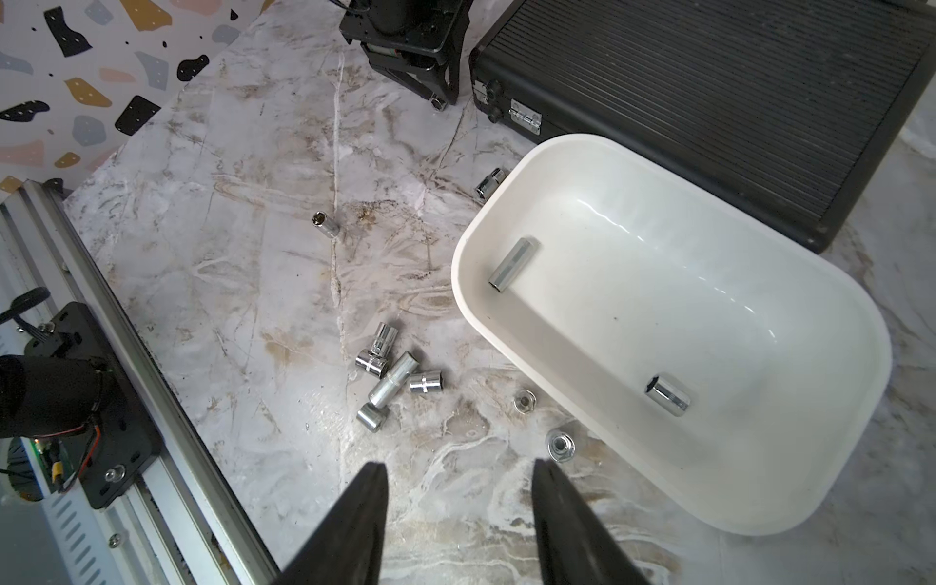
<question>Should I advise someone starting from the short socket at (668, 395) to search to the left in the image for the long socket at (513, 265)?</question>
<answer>yes</answer>
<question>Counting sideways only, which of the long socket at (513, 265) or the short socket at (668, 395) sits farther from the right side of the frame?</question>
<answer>the long socket</answer>
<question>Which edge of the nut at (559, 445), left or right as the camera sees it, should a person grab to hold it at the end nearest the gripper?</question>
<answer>left</answer>
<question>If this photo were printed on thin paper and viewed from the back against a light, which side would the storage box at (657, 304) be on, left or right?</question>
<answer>left</answer>
